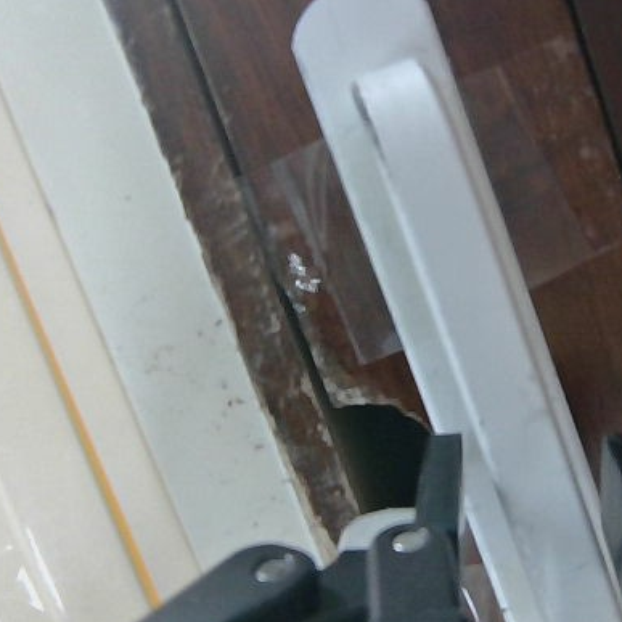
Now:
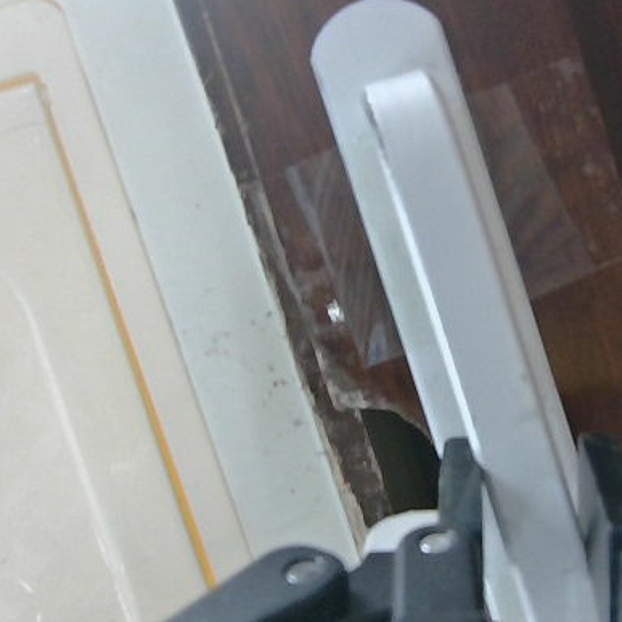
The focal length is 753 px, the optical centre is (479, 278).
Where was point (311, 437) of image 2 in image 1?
[274, 463]
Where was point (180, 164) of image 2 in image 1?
[103, 147]
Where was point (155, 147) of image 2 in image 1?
[70, 127]
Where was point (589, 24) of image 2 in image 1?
out of view
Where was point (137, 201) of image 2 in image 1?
[53, 193]
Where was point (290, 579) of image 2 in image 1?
on the gripper
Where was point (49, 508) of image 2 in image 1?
out of view
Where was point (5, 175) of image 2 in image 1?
out of view
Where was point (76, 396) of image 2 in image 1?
out of view
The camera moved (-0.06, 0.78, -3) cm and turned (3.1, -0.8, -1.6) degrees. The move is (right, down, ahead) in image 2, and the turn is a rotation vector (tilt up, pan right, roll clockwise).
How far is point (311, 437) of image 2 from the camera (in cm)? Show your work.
In image 1: (274, 463)
Lens distortion: small
Without the rotation = (274, 463) rotated by (-3.1, 0.8, 1.6) degrees = (277, 500)
Shift in y = 500 - 437 = 63 px
Pixels from centre = 500 - 278 = 222 px
Depth = (focal length * move down - pixels from centre * move ahead) / shift = (753 * 0.78 - 222 * (-3)) / 63 = (587.34 - (-666)) / 63 = 1253.34 / 63 = 19.9 cm
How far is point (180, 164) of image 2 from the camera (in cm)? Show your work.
In image 1: (103, 147)
Lens distortion: small
Without the rotation = (103, 147) rotated by (-3.1, 0.8, 1.6) degrees = (122, 179)
Shift in x = 122 - 180 = -58 px
Pixels from centre = 122 - 479 = -357 px
Depth = (focal length * move right - pixels from centre * move ahead) / shift = (753 * (-0.06) - (-357) * (-3)) / (-58) = (-45.18 - 1071) / (-58) = -1116.18 / (-58) = 19.2 cm
